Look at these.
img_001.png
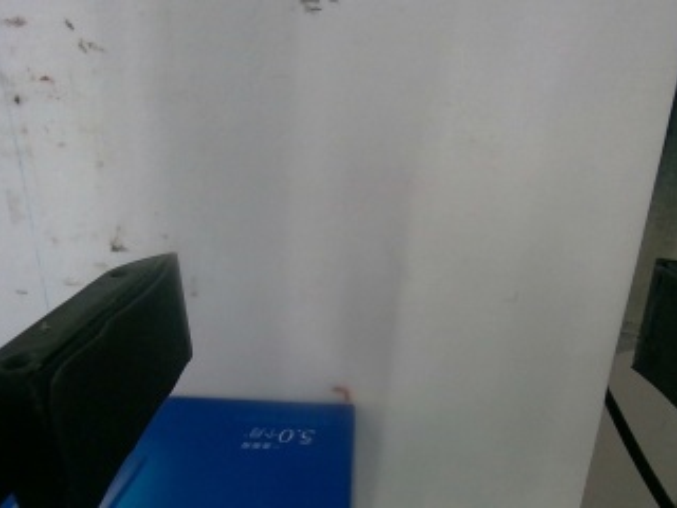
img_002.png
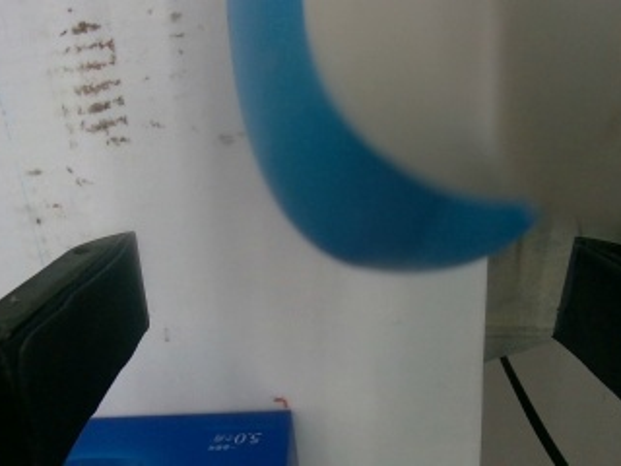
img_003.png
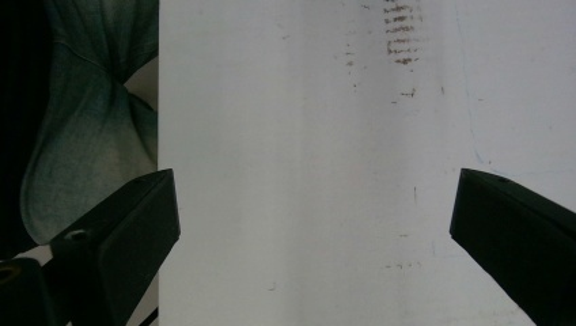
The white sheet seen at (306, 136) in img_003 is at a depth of 0.279 m.
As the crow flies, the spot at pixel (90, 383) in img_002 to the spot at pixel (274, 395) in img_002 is 0.249 m.
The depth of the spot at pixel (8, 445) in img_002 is 0.058 m.
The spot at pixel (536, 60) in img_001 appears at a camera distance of 0.194 m.
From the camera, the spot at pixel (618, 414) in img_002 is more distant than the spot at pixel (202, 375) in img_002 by 0.771 m.
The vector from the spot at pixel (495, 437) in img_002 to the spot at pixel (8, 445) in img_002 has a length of 1.276 m.
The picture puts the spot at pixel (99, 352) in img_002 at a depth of 0.074 m.
